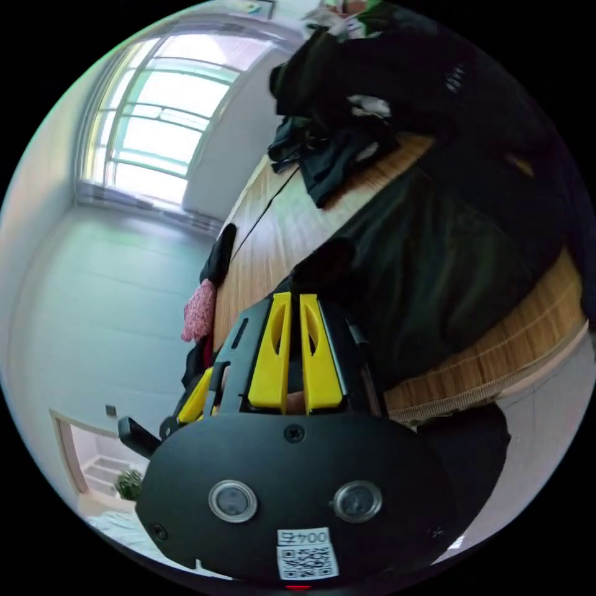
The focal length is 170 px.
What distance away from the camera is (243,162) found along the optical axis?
1.892 m

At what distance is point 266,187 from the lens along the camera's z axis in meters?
0.968

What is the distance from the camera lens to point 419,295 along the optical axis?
200 mm

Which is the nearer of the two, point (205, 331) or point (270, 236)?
point (270, 236)

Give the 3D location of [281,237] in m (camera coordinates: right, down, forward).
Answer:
(-0.057, -0.252, 0.637)

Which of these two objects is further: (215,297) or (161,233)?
(161,233)

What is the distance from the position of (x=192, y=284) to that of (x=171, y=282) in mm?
329

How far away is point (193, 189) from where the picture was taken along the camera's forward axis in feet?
6.942

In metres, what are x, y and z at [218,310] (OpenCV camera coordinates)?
(-0.567, 0.048, 1.196)

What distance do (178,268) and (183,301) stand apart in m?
0.567

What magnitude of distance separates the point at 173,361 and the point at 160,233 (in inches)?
81.77

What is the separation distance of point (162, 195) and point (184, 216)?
0.620 meters

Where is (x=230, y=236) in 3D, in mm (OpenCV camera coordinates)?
(-520, -526, 1261)

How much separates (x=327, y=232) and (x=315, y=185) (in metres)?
0.221

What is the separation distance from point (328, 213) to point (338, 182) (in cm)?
10.1

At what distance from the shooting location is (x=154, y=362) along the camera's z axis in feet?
5.270

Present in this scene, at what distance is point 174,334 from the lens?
1913 mm

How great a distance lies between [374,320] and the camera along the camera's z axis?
247 millimetres

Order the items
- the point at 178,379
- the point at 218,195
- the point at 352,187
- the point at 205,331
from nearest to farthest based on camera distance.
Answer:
the point at 352,187 < the point at 205,331 < the point at 178,379 < the point at 218,195

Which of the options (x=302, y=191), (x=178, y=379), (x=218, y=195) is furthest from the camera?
(x=218, y=195)

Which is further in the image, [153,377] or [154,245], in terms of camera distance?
[154,245]

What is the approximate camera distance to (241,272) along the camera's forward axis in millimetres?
922

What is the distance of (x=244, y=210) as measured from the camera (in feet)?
4.091
